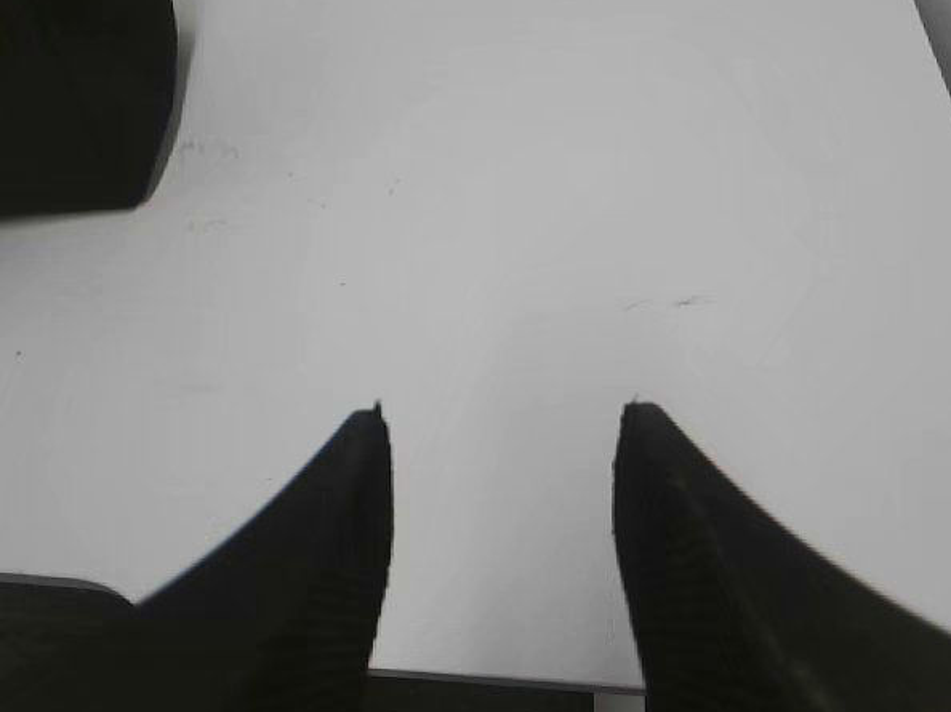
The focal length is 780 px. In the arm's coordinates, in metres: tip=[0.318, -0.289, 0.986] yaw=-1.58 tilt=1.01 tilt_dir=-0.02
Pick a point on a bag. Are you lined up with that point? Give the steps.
Bag: pixel (80, 84)
Where the gripper would land if it went straight down: (491, 689)
Error right in the picture ≈ -0.189 m
Error up in the picture ≈ 0.244 m
Picture right, in the arm's axes = (cos(yaw), sin(yaw)) = (cos(-1.58), sin(-1.58)) = (-0.009, -1.000)
Picture up, in the arm's axes = (-sin(yaw), cos(yaw)) = (1.000, -0.009)
Move = error right × picture right + error up × picture up = -0.189 × (-0.009, -1.000) + 0.244 × (1.000, -0.009) = (0.246, 0.187) m
Goal = tip + move = (0.318, -0.289) + (0.246, 0.187) = (0.564, -0.102) m
Distance to move = √(0.246² + 0.187²) = 0.309 m
Lined up (within 0.02 m)? 0.309 ≥ 0.02, so no
